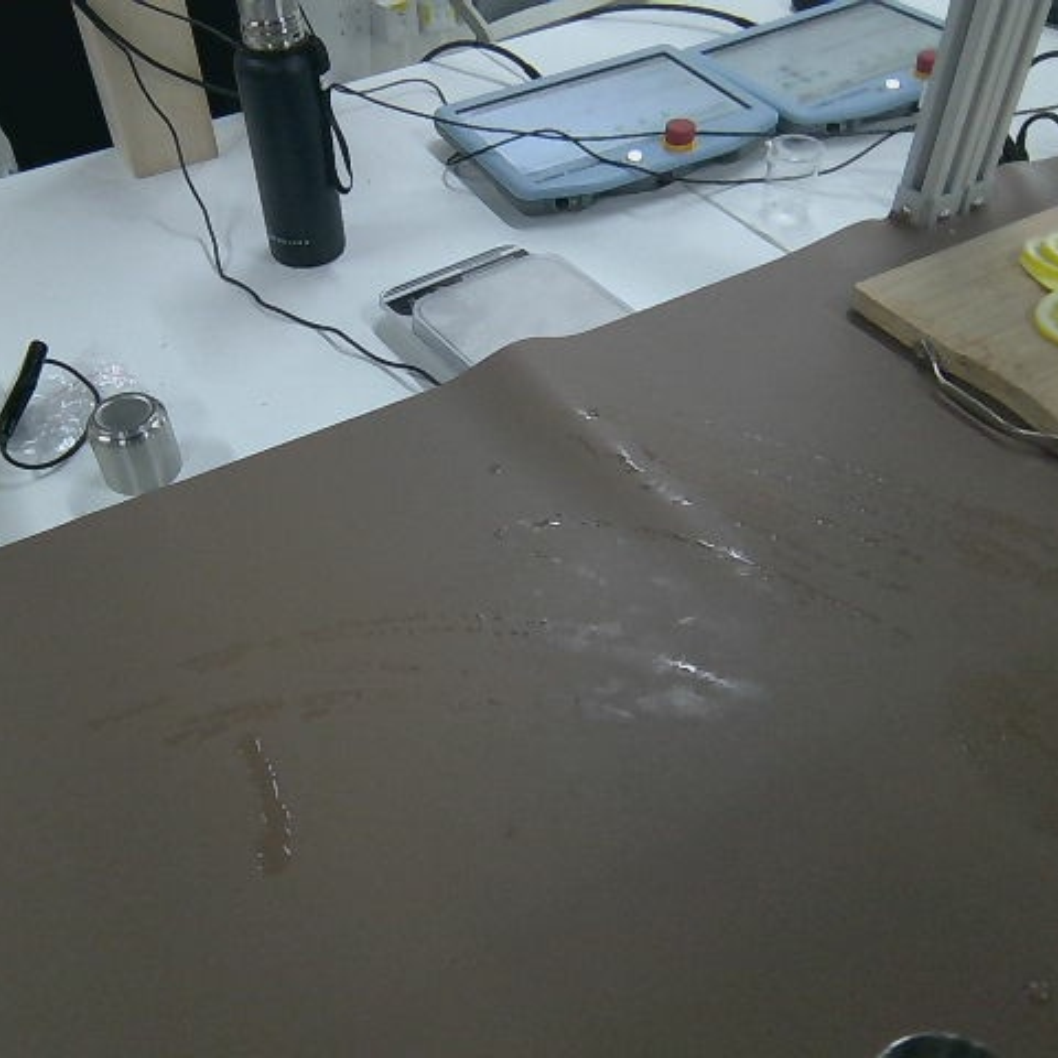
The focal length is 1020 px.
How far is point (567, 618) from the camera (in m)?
0.50
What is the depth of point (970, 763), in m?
0.43
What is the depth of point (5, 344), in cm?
87.3
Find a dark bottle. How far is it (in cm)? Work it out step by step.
Position in the image: (281, 60)
Edges: (249, 136), (330, 128)
Size in pixels = √((330 - 249)² + (136 - 128)²) = 81 px
Actual size ≈ 6.8 cm
Distance from the camera = focal length × actual size / size in pixels = 1020 × 6.8 / 81 = 85.6 cm
